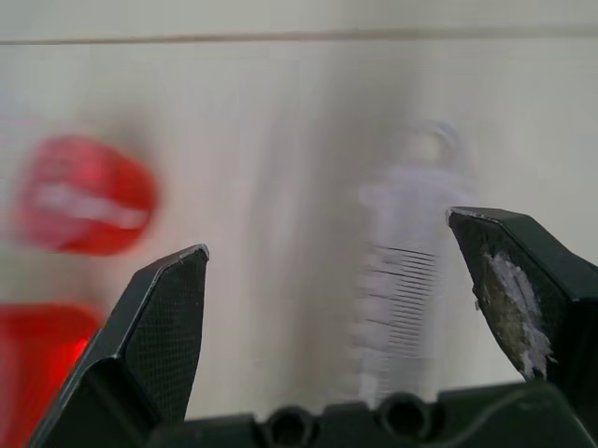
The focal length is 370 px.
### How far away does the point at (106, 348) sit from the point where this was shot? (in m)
0.060 m.

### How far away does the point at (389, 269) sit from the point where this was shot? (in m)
0.153 m.

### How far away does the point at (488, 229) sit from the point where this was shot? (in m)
0.080 m.

